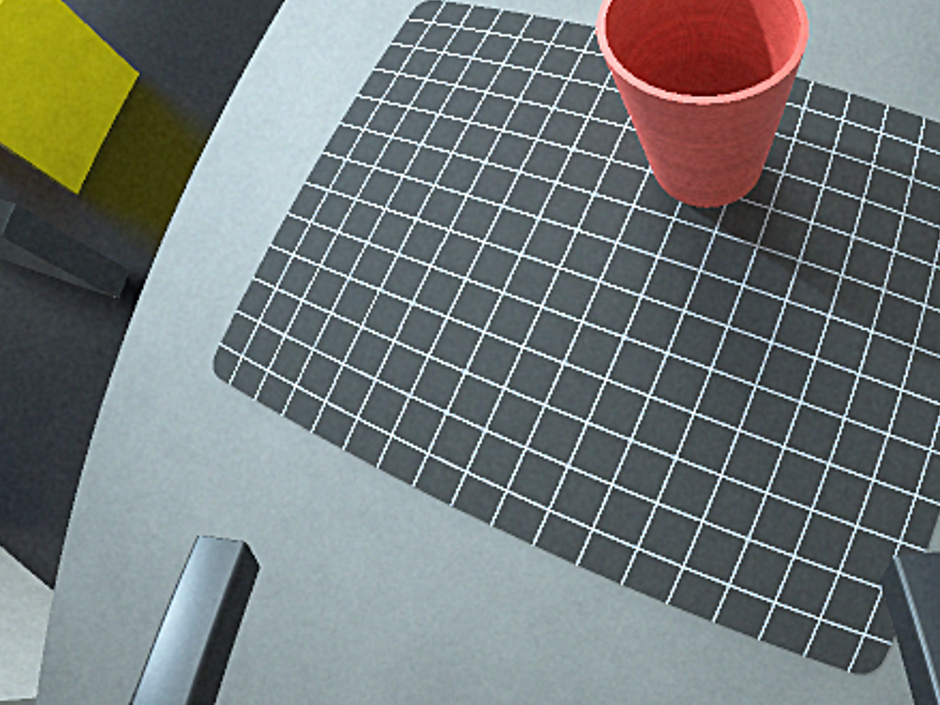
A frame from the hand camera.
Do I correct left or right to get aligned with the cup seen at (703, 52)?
Right

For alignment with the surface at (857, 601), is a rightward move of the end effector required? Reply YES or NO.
YES

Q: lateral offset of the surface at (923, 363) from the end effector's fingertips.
Right 152 millimeters

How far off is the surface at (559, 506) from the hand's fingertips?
Around 190 millimeters

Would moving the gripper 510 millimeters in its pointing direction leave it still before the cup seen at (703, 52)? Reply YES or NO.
NO

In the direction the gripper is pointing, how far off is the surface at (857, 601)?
Around 79 millimeters

